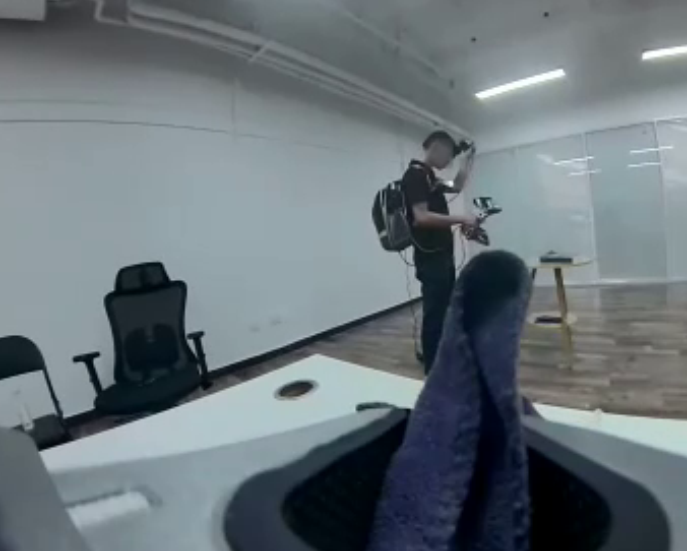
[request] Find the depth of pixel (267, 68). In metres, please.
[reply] 2.799
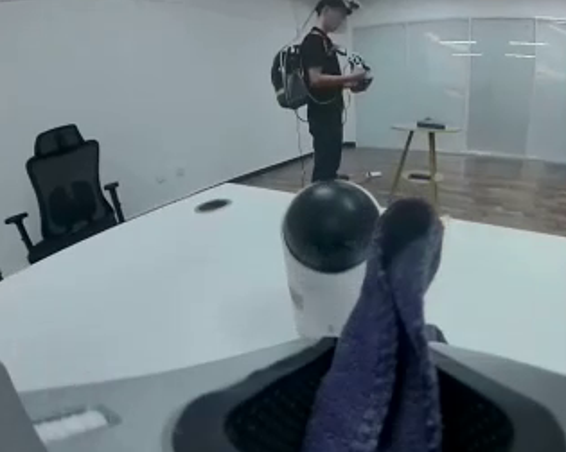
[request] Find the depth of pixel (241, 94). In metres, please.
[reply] 3.141
